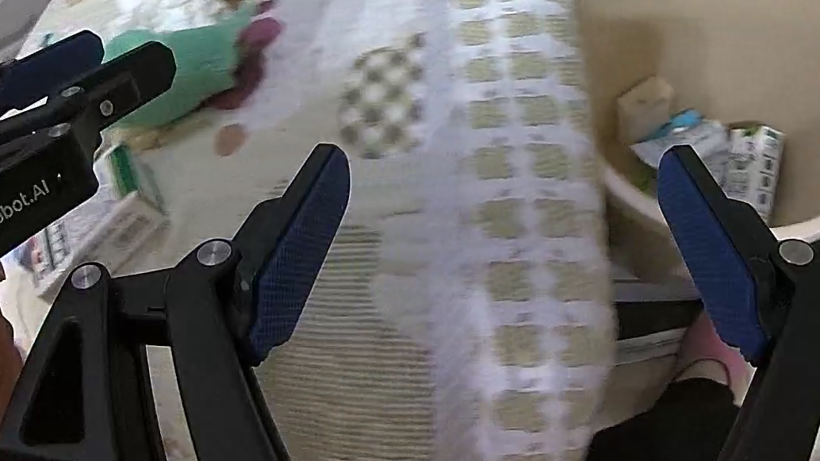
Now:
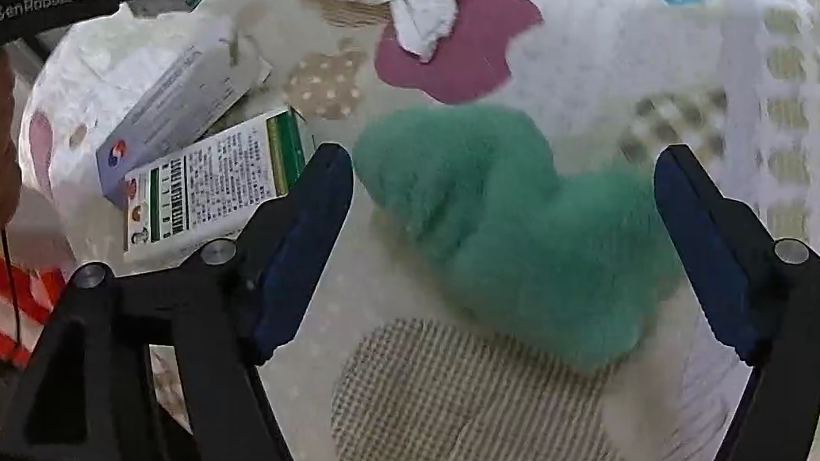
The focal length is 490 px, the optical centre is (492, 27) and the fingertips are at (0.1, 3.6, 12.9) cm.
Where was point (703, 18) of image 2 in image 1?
out of view
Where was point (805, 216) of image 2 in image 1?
[498, 103]
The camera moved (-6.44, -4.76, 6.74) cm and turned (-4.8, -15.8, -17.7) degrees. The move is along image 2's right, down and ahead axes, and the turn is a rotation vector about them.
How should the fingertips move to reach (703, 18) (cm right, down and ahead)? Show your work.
Match in image 1: out of view, so can't triangulate
Depth ≈ 22.3 cm
Right of the camera ≈ 10.2 cm
Down from the camera ≈ -0.4 cm
Offset = (right, down, depth) - fingertips = (10.2, -0.4, 22.3) - (0.1, 3.6, 12.9) = (10.1, -4.0, 9.4) cm
Would the fingertips close on that exact spot? no
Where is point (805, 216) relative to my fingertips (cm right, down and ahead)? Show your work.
Match in image 1: (498, 103)
Lens distortion: too large to triangulate
Depth ≈ 15.0 cm
Right of the camera ≈ 12.0 cm
Down from the camera ≈ 7.2 cm
Offset = (right, down, depth) - fingertips = (12.0, 7.2, 15.0) - (0.1, 3.6, 12.9) = (11.9, 3.6, 2.1) cm
Would the fingertips close on that exact spot? no
